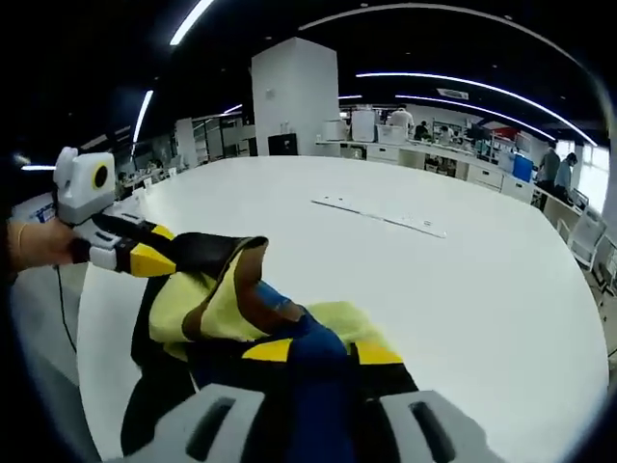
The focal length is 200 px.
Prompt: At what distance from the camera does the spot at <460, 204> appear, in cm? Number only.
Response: 43.9

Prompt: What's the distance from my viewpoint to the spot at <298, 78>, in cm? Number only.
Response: 205.0

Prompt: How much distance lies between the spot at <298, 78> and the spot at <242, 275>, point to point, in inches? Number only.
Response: 119.1

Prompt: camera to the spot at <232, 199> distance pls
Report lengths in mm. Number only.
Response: 522

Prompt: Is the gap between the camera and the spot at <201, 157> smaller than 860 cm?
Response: yes

